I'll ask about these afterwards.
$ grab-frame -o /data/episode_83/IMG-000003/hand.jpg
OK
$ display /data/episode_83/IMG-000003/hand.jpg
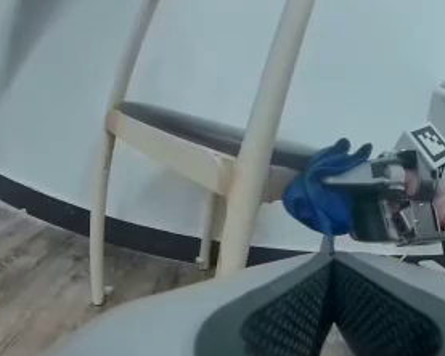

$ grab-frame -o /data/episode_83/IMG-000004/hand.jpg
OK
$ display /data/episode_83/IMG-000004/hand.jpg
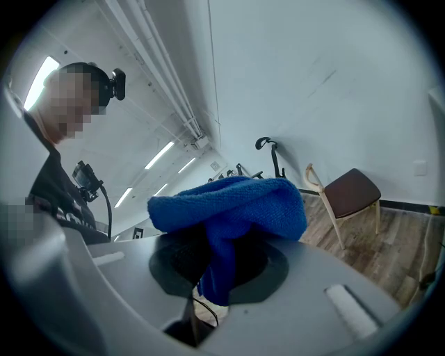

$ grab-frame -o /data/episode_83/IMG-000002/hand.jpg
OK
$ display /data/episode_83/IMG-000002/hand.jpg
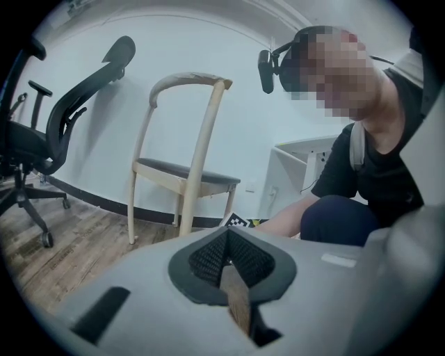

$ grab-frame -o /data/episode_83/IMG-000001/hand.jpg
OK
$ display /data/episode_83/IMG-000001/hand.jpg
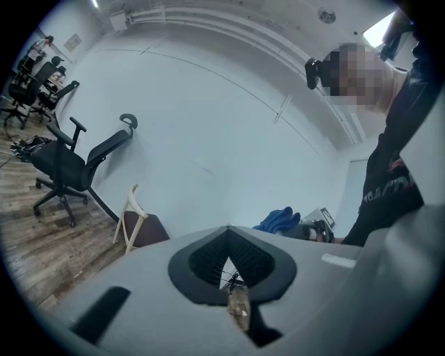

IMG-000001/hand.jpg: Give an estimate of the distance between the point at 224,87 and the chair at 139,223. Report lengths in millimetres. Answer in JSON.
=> {"answer_mm": 1509}
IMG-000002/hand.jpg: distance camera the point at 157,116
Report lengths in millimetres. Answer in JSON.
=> {"answer_mm": 571}
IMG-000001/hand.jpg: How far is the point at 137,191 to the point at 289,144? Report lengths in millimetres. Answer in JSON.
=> {"answer_mm": 1808}
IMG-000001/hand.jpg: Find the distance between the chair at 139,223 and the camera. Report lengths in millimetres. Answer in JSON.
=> {"answer_mm": 460}
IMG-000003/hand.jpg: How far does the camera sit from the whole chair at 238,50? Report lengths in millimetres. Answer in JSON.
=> {"answer_mm": 647}
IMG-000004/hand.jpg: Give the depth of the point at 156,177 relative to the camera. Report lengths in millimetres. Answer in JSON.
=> {"answer_mm": 4340}
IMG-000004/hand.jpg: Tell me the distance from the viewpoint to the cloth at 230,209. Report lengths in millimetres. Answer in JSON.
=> {"answer_mm": 78}
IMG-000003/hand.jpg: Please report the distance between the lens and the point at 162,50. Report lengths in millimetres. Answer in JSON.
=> {"answer_mm": 665}
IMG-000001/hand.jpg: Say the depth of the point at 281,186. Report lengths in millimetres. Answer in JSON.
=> {"answer_mm": 1133}
